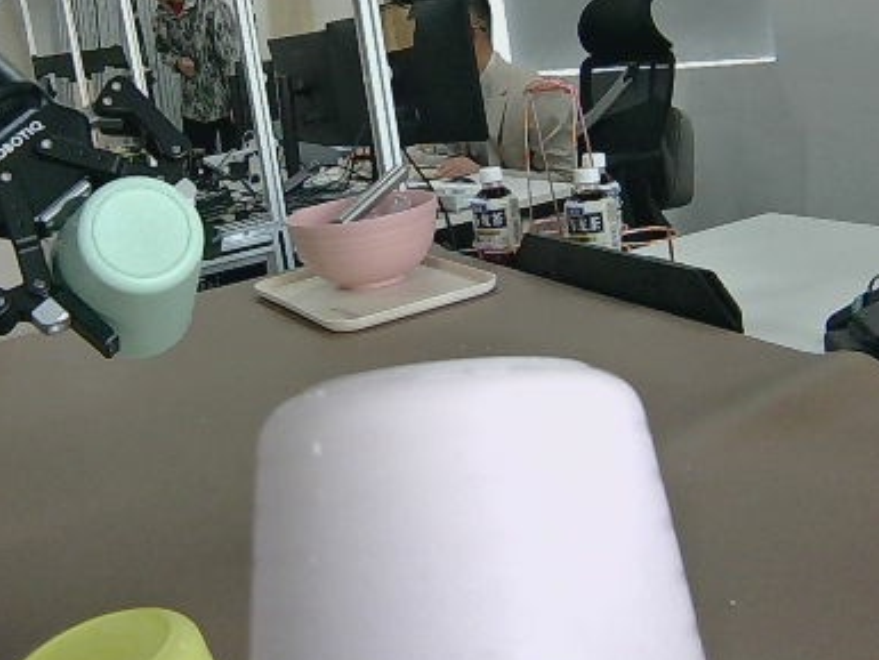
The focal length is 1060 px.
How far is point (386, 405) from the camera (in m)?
0.132
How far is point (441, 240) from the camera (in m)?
1.649
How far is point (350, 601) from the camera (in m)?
0.124
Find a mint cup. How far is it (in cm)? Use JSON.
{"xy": [128, 252], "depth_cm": 48.7}
